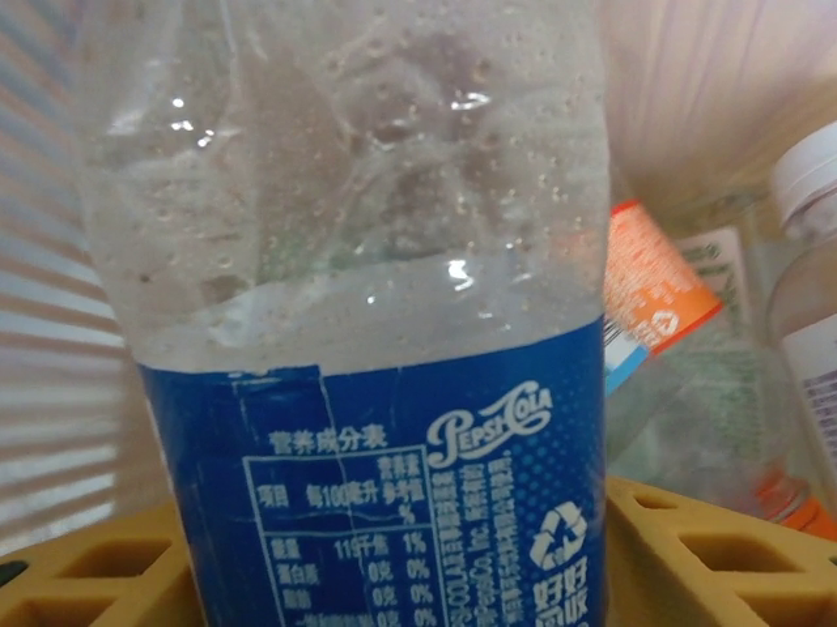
the blue-labelled bottle at pixel <379, 470> less than 7.9 cm from the end effector fingertips
Yes
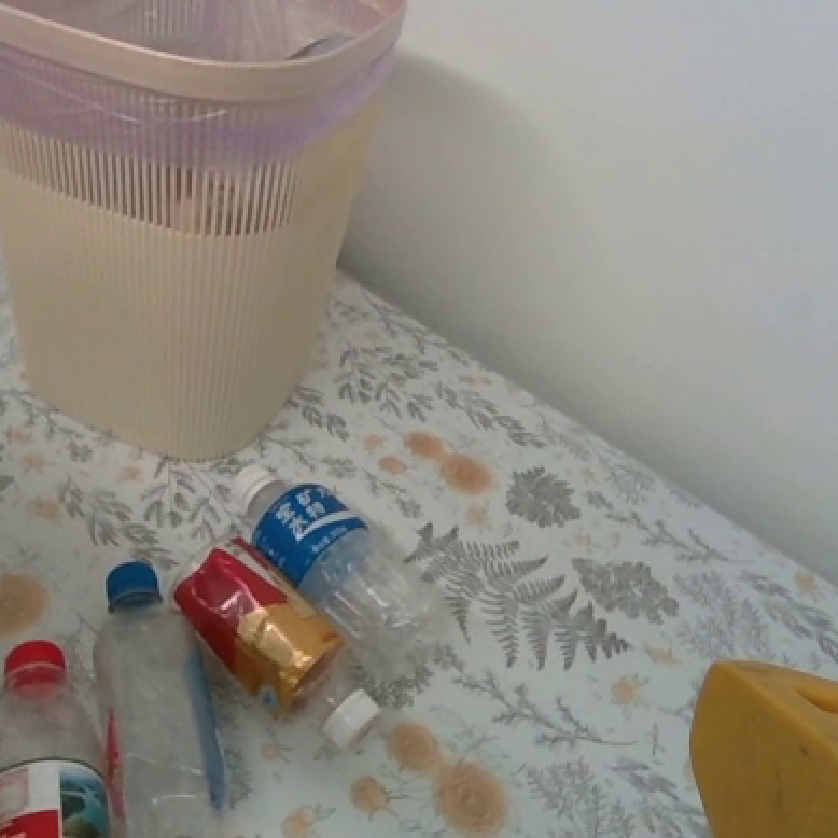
the blue-labelled bottle at pixel <324, 539> less than 70 cm from the end effector fingertips
Yes
